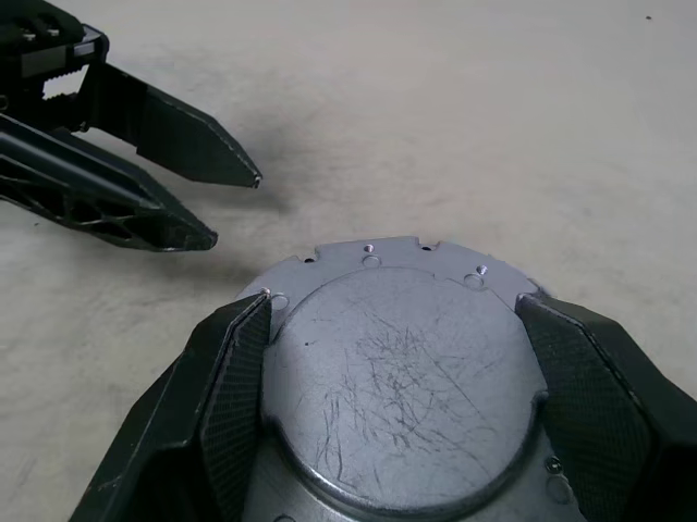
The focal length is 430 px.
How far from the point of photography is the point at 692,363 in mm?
125

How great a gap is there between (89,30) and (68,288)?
0.09 m

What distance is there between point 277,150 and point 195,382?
0.15 metres

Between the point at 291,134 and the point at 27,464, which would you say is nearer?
the point at 27,464

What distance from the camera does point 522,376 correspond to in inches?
3.50

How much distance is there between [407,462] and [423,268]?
0.171ft

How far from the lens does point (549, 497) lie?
7.5 centimetres

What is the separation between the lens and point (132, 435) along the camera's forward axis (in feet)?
0.19

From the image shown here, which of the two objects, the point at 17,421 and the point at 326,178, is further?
the point at 326,178

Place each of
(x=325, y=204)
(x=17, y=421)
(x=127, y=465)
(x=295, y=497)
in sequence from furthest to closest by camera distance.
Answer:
(x=325, y=204)
(x=17, y=421)
(x=295, y=497)
(x=127, y=465)

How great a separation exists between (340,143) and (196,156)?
0.07 meters

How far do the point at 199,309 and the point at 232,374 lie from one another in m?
0.07

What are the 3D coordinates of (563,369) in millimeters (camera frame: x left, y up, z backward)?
(-42, -20, -80)

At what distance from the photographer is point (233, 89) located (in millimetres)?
235

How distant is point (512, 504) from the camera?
0.07 m

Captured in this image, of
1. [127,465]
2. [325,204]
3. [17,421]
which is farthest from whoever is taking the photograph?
[325,204]

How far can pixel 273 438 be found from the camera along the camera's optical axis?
0.08 meters

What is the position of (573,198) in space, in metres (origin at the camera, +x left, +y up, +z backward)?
(-0.094, 0.026, -0.173)

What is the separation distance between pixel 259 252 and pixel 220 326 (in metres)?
0.08

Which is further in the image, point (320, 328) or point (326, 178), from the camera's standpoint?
point (326, 178)

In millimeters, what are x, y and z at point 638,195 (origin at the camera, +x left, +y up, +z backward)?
(-121, 27, -172)

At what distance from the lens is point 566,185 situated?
17.8 centimetres

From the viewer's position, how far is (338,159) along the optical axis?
194mm
